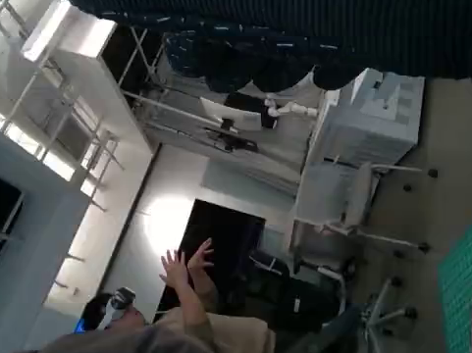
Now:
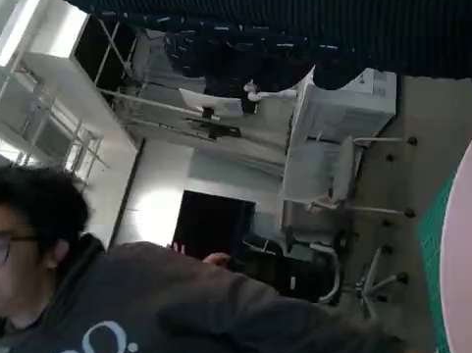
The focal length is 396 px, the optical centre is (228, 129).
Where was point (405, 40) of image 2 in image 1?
on the gripper
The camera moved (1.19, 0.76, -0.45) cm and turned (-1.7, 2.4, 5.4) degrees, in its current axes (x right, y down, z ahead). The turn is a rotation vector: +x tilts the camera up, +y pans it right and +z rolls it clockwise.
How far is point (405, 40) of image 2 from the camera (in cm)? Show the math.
In image 1: it moves with the camera, so can't triangulate
Estimated depth ≈ 6.6 cm
